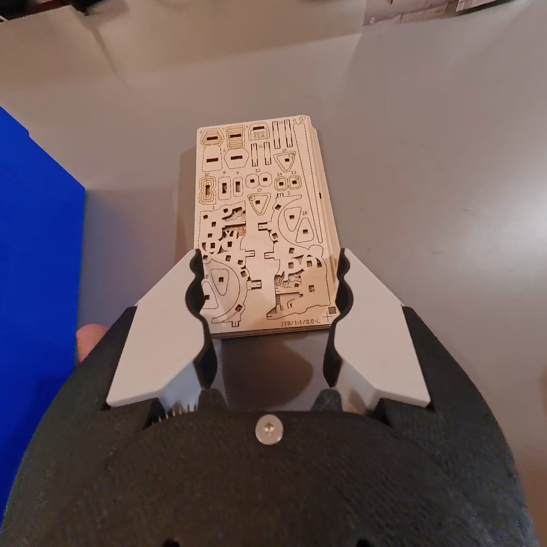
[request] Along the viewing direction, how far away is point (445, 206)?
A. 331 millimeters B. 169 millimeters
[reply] B
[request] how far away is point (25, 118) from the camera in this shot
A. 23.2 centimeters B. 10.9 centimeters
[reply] A
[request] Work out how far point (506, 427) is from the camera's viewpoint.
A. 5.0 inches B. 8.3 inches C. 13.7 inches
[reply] A
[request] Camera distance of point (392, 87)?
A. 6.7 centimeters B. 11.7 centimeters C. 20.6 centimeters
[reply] C
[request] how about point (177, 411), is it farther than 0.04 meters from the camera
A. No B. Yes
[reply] B
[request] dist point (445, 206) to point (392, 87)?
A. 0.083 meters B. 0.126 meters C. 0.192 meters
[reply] B
